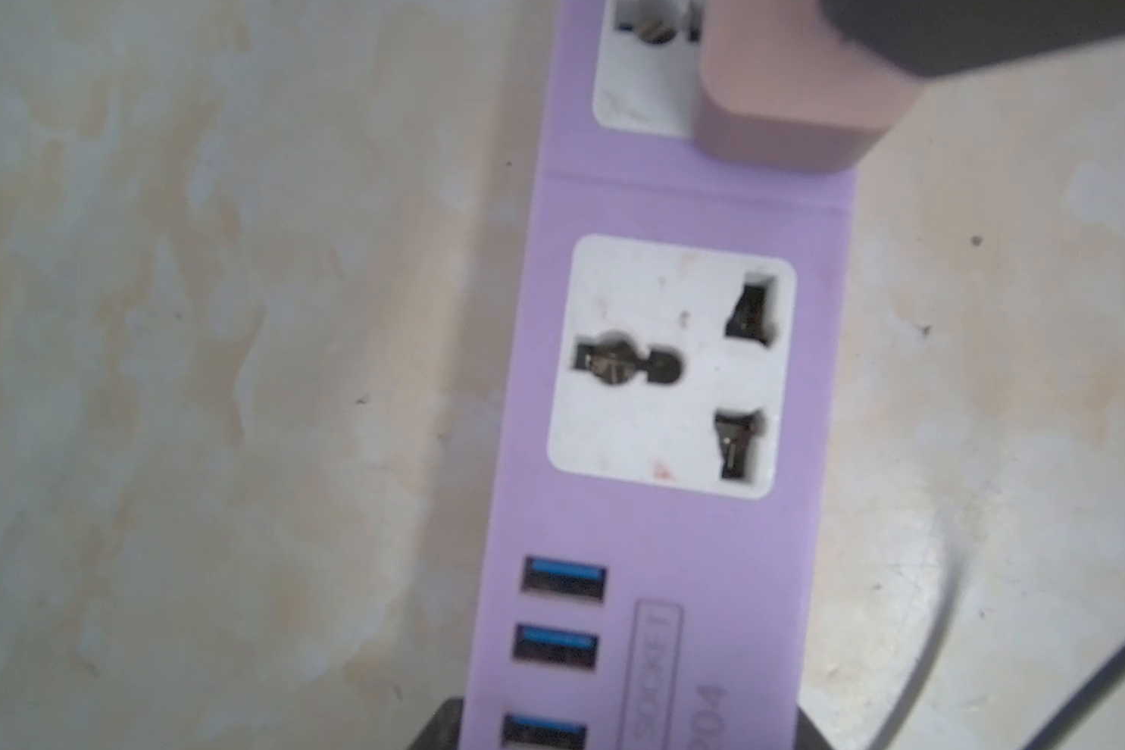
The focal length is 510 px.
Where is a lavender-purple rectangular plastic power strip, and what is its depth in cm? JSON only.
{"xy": [683, 704], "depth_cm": 7.1}
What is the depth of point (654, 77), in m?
0.074
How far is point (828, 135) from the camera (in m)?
0.063
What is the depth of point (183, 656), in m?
0.096
